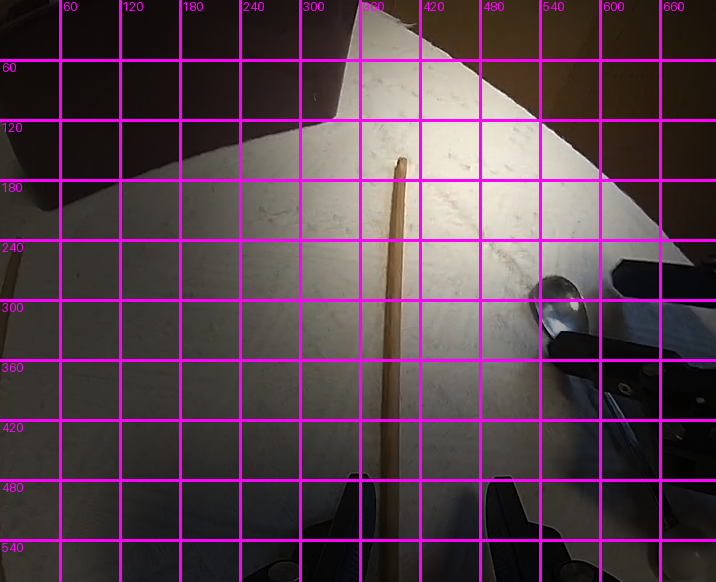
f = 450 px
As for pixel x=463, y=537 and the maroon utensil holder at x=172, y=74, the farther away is the maroon utensil holder at x=172, y=74.
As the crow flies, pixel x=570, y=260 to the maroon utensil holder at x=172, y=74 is 8 inches.
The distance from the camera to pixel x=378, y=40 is 14 inches.
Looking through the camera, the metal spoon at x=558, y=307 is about 7 inches away.
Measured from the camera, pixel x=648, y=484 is 5 inches away.
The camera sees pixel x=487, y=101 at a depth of 12 inches.
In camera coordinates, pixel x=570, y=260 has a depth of 8 inches.
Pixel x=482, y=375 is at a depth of 6 inches.
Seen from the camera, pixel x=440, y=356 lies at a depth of 6 inches.
